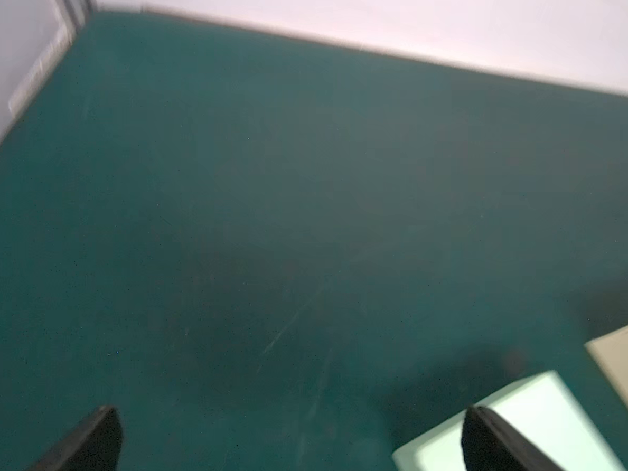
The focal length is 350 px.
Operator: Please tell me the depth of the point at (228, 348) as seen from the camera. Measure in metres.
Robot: 0.22
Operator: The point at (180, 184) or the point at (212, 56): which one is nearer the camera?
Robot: point at (180, 184)
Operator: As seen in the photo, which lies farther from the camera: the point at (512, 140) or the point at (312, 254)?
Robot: point at (512, 140)
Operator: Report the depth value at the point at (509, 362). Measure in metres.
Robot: 0.24
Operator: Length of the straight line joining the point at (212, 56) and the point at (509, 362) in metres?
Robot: 0.36
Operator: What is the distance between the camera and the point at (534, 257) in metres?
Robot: 0.28
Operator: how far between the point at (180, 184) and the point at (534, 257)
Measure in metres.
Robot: 0.28
